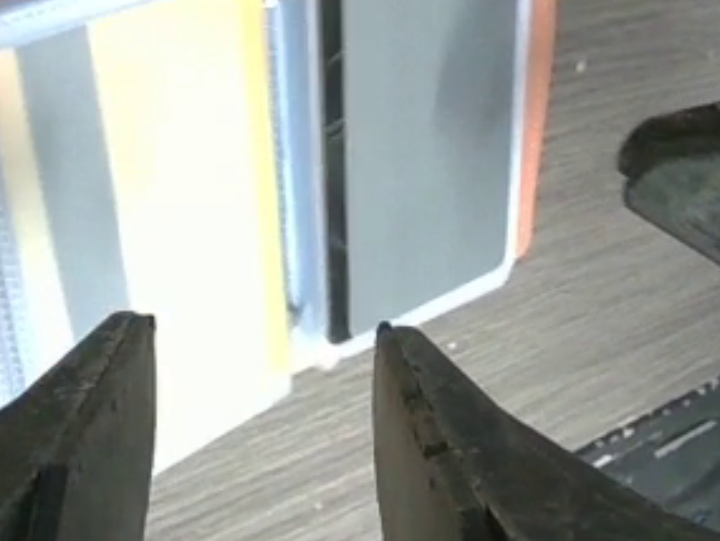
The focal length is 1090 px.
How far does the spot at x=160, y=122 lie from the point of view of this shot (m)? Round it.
about 0.18 meters

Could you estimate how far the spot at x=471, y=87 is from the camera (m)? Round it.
about 0.24 meters

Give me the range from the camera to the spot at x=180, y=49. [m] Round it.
about 0.18 meters

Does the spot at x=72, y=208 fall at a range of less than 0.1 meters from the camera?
no

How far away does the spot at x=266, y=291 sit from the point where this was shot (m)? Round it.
about 0.22 meters

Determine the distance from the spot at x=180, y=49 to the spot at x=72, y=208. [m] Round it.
about 0.03 meters

